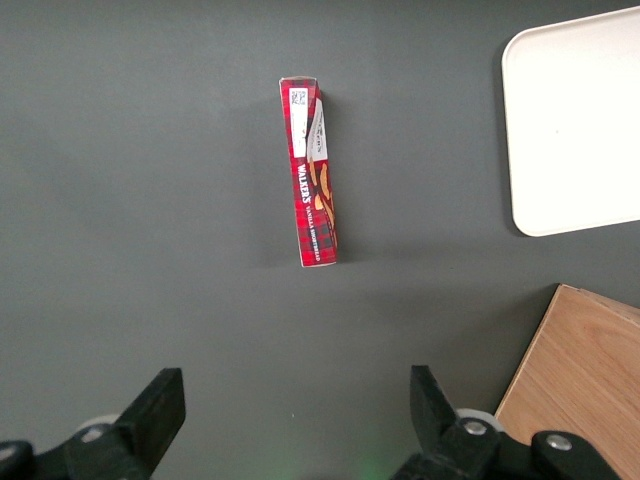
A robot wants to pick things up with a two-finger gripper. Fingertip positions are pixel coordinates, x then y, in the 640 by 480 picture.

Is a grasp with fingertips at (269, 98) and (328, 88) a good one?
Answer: No

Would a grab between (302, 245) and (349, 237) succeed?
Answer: No

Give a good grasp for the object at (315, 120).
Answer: [[282, 183], [332, 170]]

